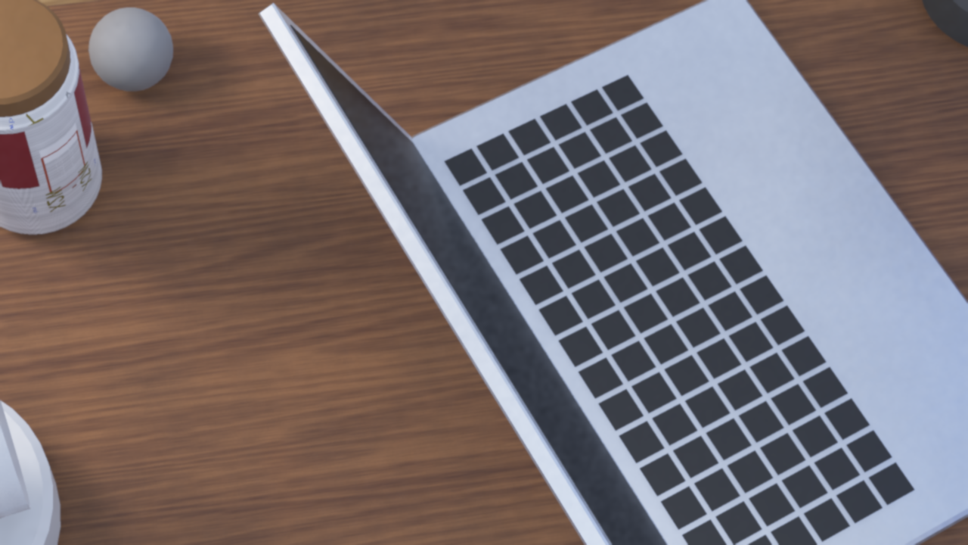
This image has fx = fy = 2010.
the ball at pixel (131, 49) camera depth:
101.6 centimeters
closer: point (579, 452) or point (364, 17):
point (579, 452)
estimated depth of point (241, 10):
107.7 centimeters
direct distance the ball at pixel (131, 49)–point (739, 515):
38.1 centimeters
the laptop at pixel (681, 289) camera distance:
100.6 centimeters
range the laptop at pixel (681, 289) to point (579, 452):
17.5 centimeters
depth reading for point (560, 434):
83.1 centimeters
